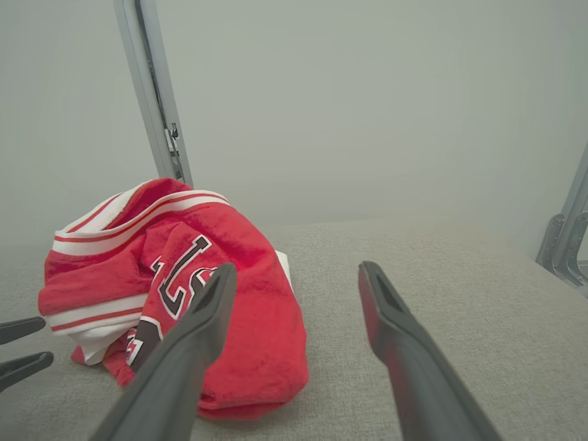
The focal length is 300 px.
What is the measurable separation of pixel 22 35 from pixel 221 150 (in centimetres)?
43.7

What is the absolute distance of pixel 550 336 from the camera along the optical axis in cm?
24.7

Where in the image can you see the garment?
(103, 275)

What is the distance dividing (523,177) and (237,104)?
0.70m

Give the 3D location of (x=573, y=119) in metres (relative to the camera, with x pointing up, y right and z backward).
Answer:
(0.232, 0.641, -0.689)

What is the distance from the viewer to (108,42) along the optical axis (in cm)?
61.1

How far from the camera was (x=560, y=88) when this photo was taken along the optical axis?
662 mm

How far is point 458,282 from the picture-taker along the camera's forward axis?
322mm

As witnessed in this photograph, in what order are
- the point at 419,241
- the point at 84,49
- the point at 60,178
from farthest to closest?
the point at 60,178 > the point at 84,49 > the point at 419,241

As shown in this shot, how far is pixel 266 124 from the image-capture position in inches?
27.23

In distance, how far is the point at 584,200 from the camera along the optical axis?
2.503 feet

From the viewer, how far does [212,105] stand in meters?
0.68

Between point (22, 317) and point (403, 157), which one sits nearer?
point (22, 317)

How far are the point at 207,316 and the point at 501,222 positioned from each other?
917mm

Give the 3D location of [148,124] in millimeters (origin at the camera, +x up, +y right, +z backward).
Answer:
(210, -321, -681)

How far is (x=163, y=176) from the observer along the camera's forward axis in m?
0.73

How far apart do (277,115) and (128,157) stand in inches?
13.90

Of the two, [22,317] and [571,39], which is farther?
[571,39]
